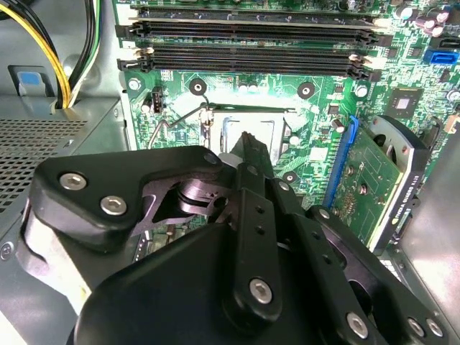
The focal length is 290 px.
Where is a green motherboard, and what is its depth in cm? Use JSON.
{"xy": [284, 66], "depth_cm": 18.6}
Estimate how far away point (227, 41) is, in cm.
17.9
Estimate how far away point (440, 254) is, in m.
0.241
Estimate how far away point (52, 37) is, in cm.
18.7
